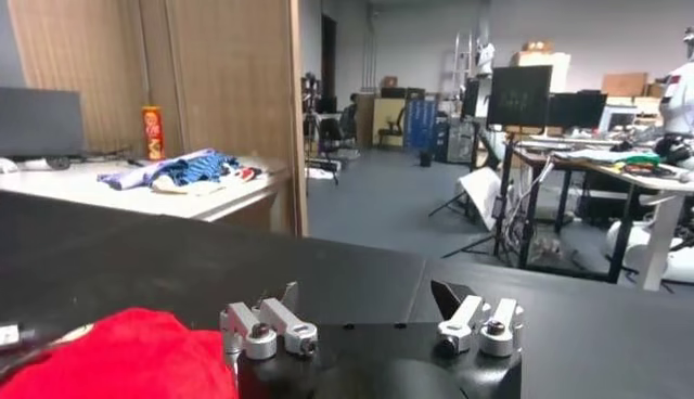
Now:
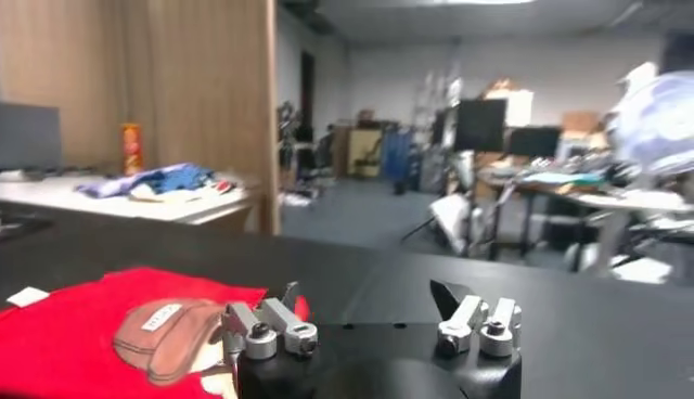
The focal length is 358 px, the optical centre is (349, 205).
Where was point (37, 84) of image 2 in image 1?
[58, 66]
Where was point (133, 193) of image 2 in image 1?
[156, 184]
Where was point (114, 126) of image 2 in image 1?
[135, 107]
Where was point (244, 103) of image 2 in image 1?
[265, 80]
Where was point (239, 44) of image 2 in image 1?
[258, 17]
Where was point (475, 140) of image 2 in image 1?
[509, 112]
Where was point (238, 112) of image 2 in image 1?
[259, 89]
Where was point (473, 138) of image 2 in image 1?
[507, 109]
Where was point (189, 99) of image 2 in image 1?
[209, 77]
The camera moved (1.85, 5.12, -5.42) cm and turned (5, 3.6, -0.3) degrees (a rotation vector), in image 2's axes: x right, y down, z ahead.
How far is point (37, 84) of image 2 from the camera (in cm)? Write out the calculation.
Match in image 1: (58, 66)
Lens distortion: small
Corrected for the turn = (58, 66) rotated by (-5, -3.6, 0.3) degrees = (29, 93)
Disparity in y = 93 - 84 = 9 px, too small to triangulate
Estimated depth ~ 145.0 cm
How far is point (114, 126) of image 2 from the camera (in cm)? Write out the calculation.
Match in image 1: (135, 107)
Lens distortion: small
Corrected for the turn = (135, 107) rotated by (-5, -3.6, 0.3) degrees = (109, 135)
Disparity in y = 135 - 126 = 9 px, too small to triangulate
Estimated depth ~ 172.0 cm
